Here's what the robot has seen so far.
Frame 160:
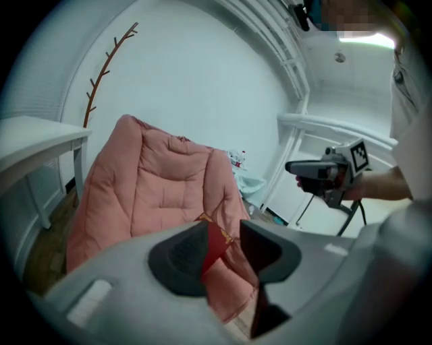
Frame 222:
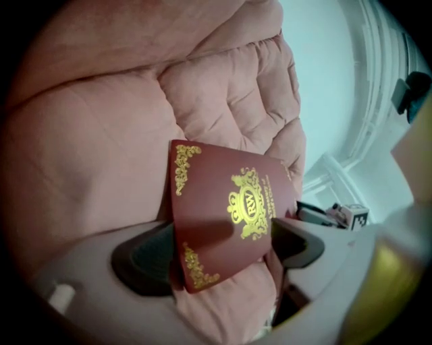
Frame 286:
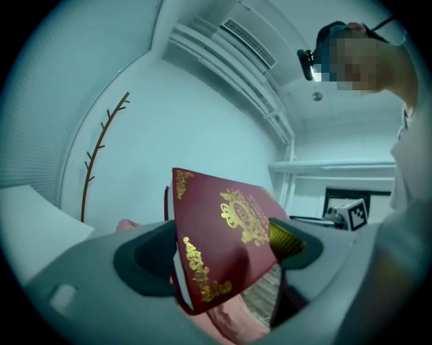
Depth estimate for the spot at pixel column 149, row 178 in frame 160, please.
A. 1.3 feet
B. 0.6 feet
A.
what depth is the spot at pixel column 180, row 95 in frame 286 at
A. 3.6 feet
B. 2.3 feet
A.
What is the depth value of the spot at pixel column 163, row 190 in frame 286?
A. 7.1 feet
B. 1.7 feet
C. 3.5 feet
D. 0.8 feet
C.
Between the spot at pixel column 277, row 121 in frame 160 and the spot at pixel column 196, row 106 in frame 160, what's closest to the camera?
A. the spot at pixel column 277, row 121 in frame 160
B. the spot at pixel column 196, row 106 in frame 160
B.
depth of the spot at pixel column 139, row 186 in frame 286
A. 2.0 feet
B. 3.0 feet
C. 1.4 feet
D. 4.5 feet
B.
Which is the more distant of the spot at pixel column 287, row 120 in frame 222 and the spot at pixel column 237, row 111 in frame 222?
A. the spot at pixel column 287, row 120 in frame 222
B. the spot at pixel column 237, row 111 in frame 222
A.
